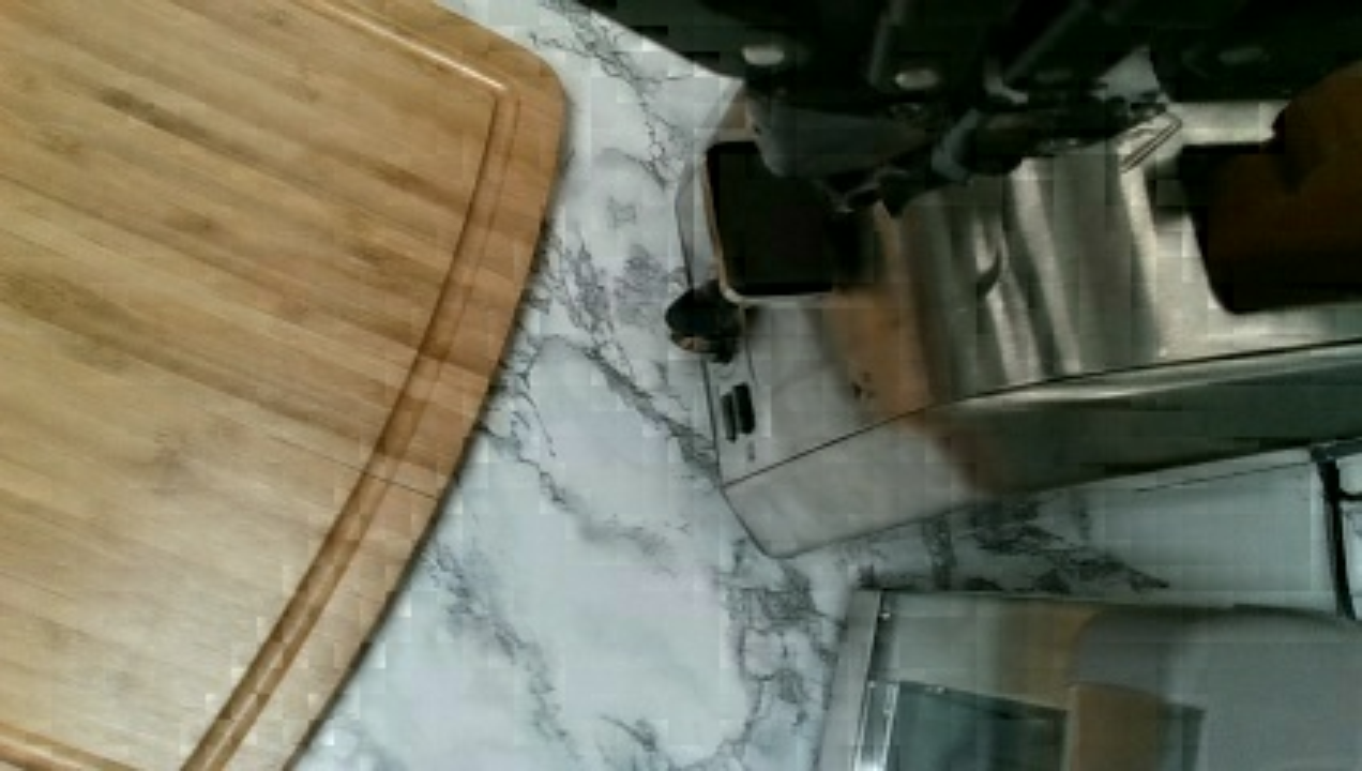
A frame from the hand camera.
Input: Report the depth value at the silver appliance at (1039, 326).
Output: Roughly 21.3 cm.
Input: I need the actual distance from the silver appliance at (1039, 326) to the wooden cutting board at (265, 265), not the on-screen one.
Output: Roughly 24.7 cm.
